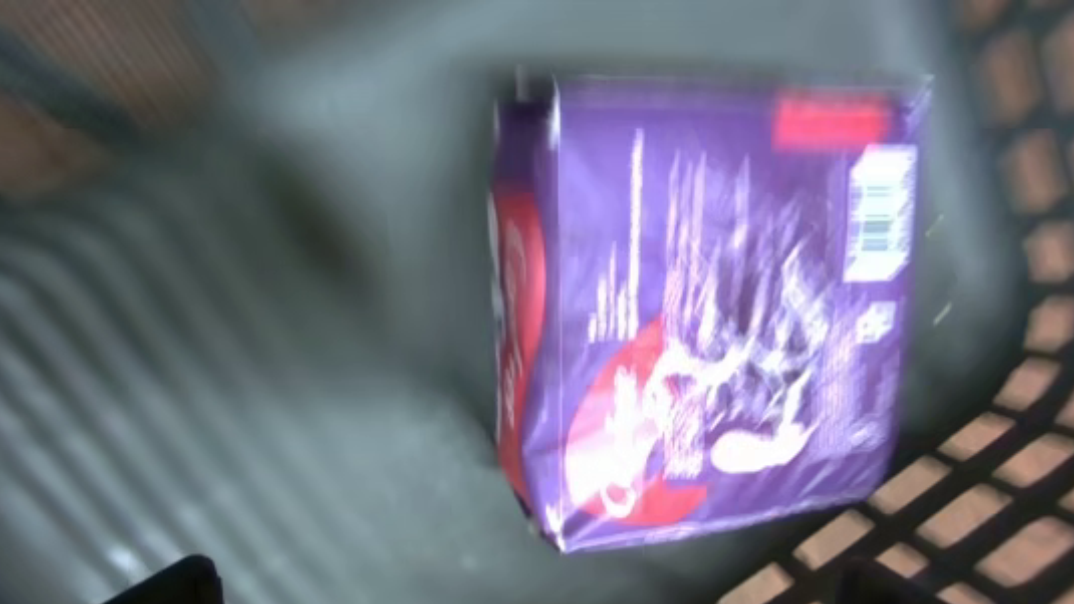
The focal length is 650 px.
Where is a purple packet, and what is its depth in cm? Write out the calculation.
Pixel: (703, 203)
Edge pixels: (701, 533), (710, 86)
Size in pixels = sqrt((710 - 701)**2 + (533 - 86)**2) = 447 px
True size ~ 12.2 cm
Depth = focal length * true size / size in pixels = 650 * 12.2 / 447 = 17.7 cm
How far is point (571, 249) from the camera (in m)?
0.162
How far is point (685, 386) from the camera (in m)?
0.177
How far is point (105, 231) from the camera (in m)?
0.183
